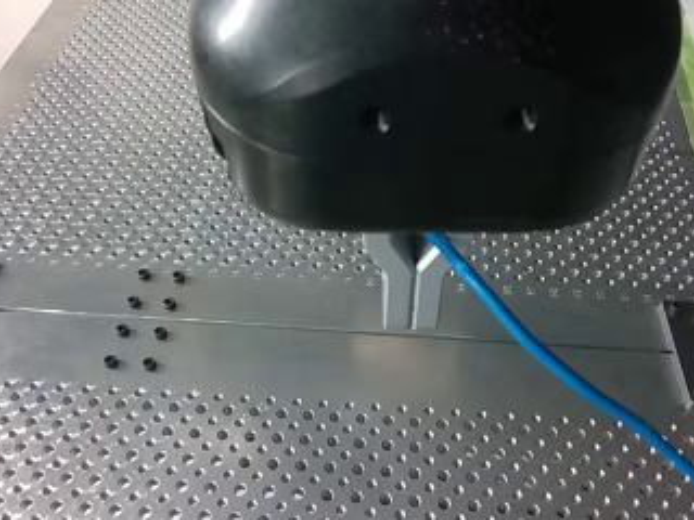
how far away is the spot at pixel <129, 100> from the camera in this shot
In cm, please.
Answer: 75.4 cm
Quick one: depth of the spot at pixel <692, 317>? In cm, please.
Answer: 54.5 cm
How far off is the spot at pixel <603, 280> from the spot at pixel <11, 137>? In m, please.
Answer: 0.611 m
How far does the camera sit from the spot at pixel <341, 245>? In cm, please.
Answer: 60.5 cm
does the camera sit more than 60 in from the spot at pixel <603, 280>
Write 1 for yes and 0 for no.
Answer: 0
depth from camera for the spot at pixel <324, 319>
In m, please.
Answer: 0.548 m
